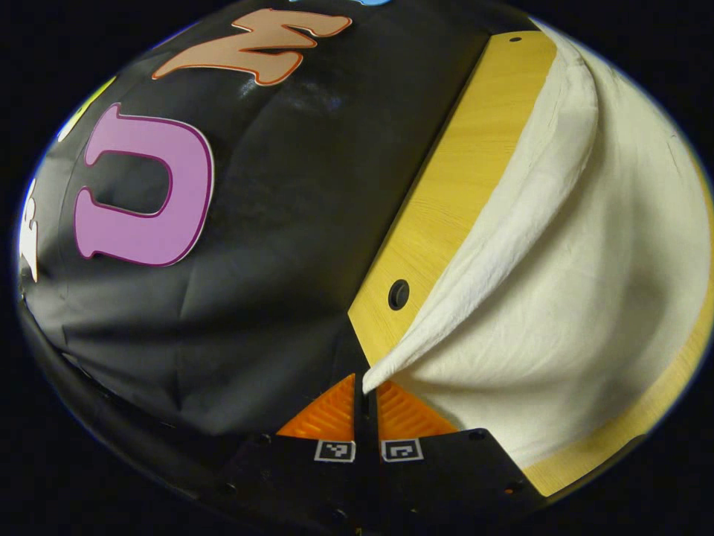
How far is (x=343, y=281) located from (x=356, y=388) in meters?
0.342

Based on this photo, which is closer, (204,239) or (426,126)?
(204,239)

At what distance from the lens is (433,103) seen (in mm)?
358

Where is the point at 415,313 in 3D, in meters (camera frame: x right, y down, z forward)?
(0.086, 0.075, 0.336)

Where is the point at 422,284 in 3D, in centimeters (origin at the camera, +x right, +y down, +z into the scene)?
(9.8, 2.7, 34.4)

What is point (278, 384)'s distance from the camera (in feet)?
1.374

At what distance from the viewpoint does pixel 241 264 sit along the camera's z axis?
357 mm

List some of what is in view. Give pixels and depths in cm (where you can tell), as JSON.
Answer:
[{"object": "white trousers", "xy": [561, 298]}, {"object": "wooden table", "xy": [457, 186], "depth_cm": 33.0}]

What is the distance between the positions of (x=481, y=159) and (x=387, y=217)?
0.678 ft

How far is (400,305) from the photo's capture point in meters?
0.373

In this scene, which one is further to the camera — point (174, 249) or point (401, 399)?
point (174, 249)

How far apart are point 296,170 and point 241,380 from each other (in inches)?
17.67

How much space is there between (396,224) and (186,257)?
1.250 ft

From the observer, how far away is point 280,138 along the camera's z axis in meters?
0.295

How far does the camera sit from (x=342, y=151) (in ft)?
1.119

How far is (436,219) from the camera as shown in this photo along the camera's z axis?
356 millimetres

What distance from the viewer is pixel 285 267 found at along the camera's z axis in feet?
1.285

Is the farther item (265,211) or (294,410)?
(294,410)
